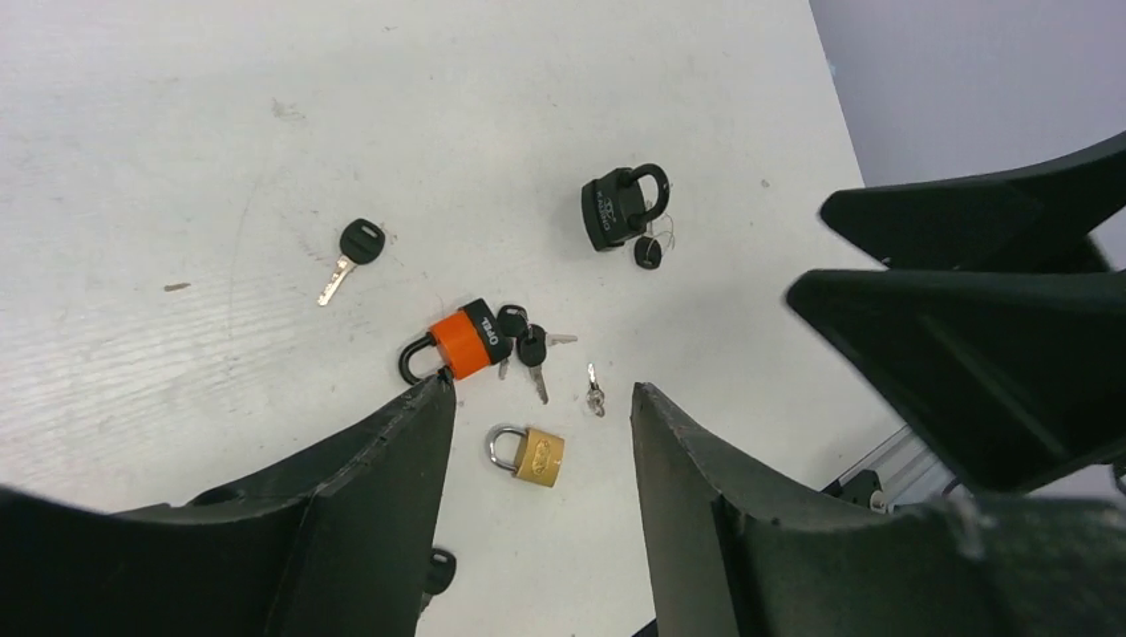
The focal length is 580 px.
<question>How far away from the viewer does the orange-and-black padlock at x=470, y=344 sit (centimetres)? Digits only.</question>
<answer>38.7</answer>
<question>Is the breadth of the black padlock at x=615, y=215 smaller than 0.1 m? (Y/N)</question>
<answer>Y.</answer>
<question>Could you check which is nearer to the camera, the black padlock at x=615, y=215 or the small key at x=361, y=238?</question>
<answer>small key</answer>
